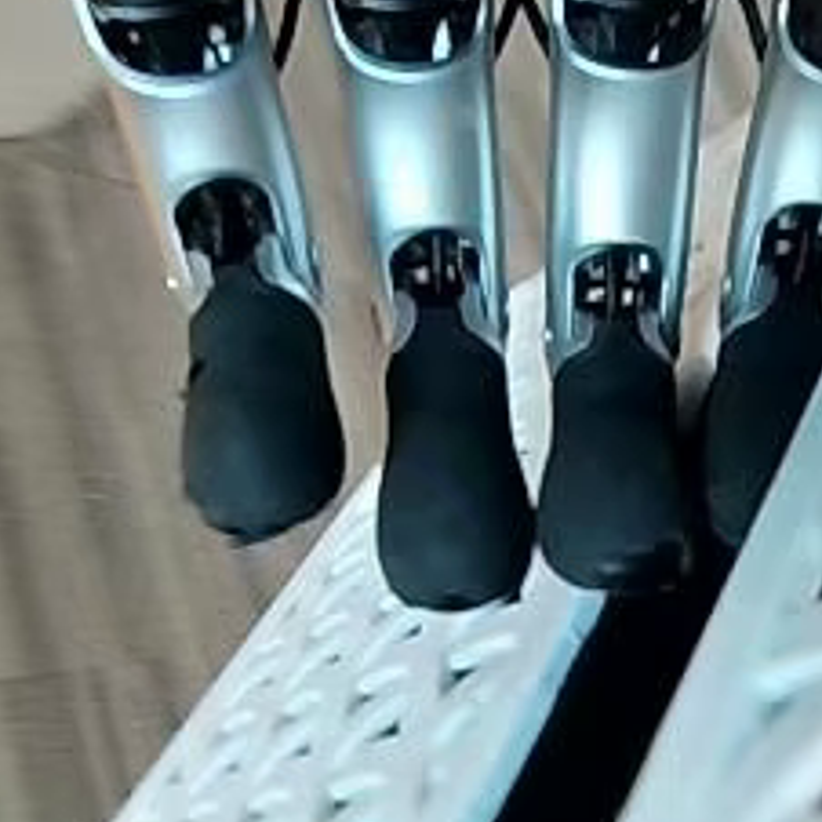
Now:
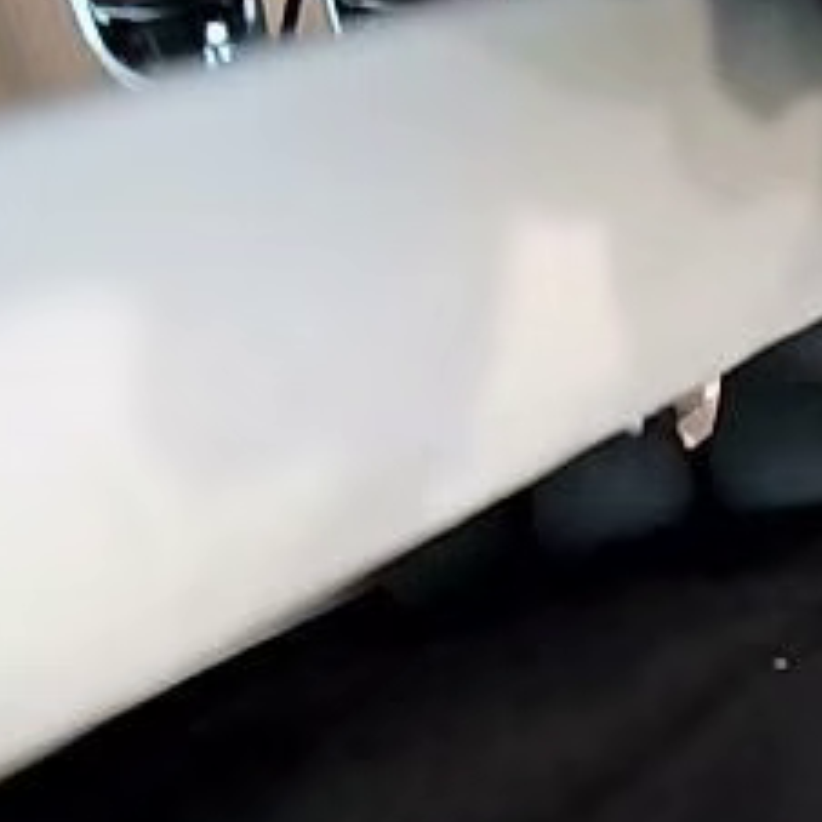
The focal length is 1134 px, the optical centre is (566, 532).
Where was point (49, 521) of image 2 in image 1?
out of view
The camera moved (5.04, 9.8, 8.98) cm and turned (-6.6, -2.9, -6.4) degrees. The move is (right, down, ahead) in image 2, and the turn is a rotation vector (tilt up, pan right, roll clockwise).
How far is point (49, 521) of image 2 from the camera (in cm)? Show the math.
Same point in image 1: out of view, so can't triangulate
Depth ≈ 6.9 cm
